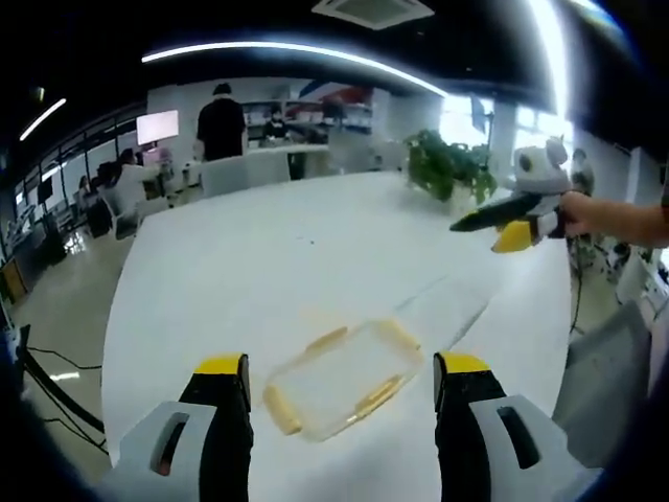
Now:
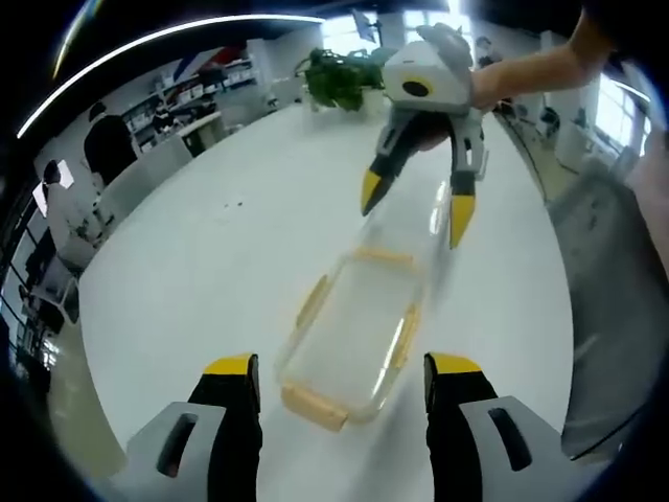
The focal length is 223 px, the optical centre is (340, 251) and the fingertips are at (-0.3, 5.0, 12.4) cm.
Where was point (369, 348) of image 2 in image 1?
[345, 391]
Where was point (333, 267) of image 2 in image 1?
[356, 325]
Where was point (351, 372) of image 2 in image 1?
[323, 400]
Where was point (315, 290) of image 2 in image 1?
[331, 334]
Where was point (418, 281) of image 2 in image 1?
[412, 367]
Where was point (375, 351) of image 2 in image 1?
[348, 395]
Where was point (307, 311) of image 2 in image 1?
[319, 346]
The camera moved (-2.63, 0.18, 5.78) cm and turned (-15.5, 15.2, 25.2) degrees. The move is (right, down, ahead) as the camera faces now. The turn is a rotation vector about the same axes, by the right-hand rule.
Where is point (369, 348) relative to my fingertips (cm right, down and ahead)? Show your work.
Match in image 1: (345, 391)
Lens distortion: too large to triangulate
Depth by eye ≈ 19.5 cm
Right of the camera ≈ 2.7 cm
Down from the camera ≈ 9.2 cm
From the fingertips = (right, down, depth) - fingertips = (2.7, 9.2, 19.5) - (-0.3, 5.0, 12.4) = (3.0, 4.2, 7.1) cm
Would the fingertips close on that exact spot? no
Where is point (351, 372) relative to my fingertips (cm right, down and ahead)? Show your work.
Match in image 1: (323, 400)
Lens distortion: too large to triangulate
Depth by eye ≈ 18.1 cm
Right of the camera ≈ 1.0 cm
Down from the camera ≈ 11.1 cm
From the fingertips = (right, down, depth) - fingertips = (1.0, 11.1, 18.1) - (-0.3, 5.0, 12.4) = (1.3, 6.1, 5.7) cm
Would the fingertips close on that exact spot? no
